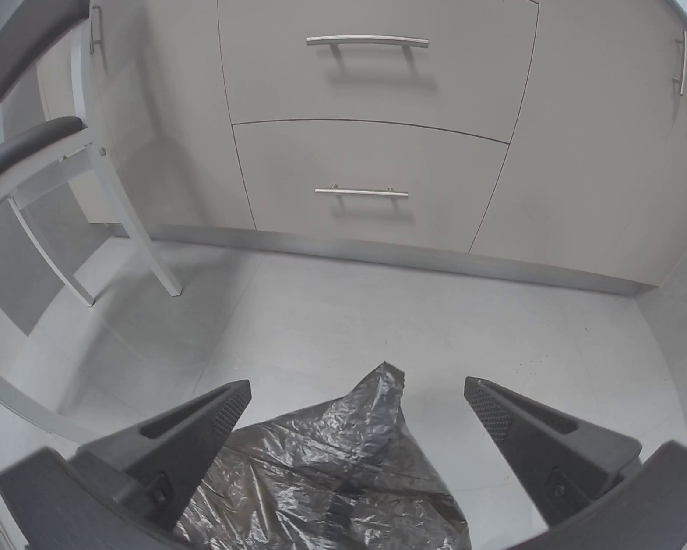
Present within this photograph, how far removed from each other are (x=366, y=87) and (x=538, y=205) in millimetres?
352

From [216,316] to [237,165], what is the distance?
0.31 m

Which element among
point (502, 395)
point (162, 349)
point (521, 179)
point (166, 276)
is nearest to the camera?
point (502, 395)

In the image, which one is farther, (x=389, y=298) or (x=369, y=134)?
(x=389, y=298)

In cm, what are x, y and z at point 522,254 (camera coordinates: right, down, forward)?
(37.6, -4.1, 39.5)

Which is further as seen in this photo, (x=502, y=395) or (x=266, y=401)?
(x=266, y=401)

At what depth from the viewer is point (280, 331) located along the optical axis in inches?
17.03

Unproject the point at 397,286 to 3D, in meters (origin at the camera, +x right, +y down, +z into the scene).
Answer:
(0.125, 0.026, 0.513)

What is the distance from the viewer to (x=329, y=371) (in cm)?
37.5

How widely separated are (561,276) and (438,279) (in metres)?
0.37

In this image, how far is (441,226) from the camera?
394 mm

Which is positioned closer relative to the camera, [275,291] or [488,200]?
[488,200]

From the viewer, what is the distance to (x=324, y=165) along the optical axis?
1.155ft

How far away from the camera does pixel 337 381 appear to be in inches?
14.32

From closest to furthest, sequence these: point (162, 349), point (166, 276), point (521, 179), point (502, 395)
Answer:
point (502, 395), point (521, 179), point (162, 349), point (166, 276)

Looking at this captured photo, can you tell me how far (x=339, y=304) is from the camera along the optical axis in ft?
1.57

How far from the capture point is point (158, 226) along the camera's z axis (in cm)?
60.5

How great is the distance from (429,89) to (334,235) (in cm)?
30.5

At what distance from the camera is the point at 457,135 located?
0.28m

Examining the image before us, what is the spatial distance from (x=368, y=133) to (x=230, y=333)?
442 millimetres

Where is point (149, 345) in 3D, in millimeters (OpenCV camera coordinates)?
(-421, 154, 392)

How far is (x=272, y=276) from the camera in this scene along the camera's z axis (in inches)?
21.17

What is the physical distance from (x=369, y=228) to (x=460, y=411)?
366 mm
